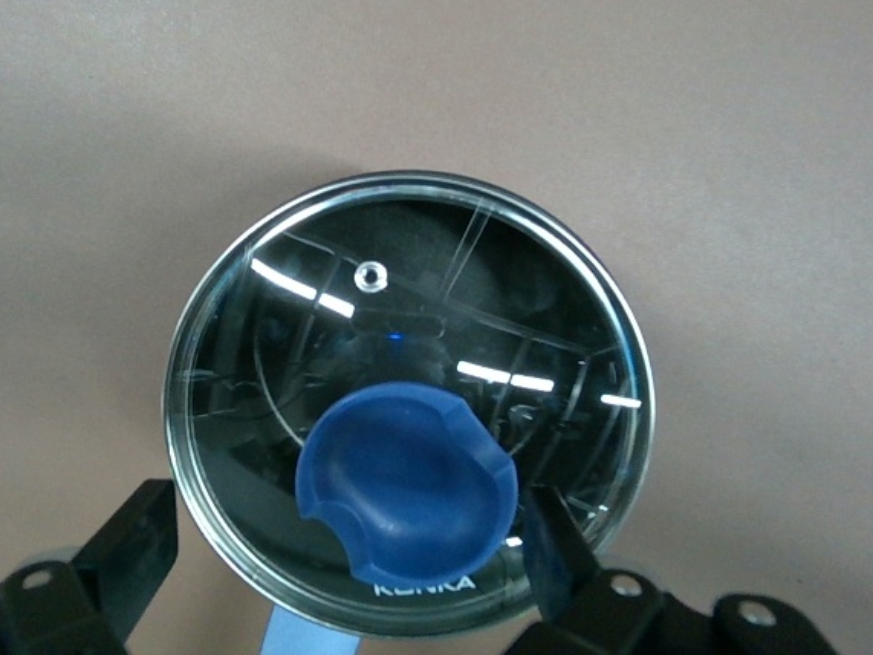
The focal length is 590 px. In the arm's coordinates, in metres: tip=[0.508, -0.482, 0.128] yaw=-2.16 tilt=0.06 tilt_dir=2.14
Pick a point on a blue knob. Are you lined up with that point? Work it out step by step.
Blue knob: at (405, 481)
Spot straight below the gripper: (351, 518)
Error right in the image ≈ 0.015 m
Error up in the image ≈ 0.015 m
Image right, in the arm's axes = (cos(yaw), sin(yaw)) = (cos(-2.16), sin(-2.16)) = (-0.556, -0.831)
Image up, in the arm's axes = (-sin(yaw), cos(yaw)) = (0.831, -0.556)
Move = error right * image right + error up * image up = 0.015 * (-0.556, -0.831) + 0.015 * (0.831, -0.556) = (0.004, -0.021) m
New position = tip + move = (0.508, -0.482) + (0.004, -0.021) = (0.512, -0.503) m
Distance to move = sqrt(0.004^2 + (-0.021)^2) = 0.021 m
Lined up (within 0.02 m)? 0.021 >= 0.02, so no
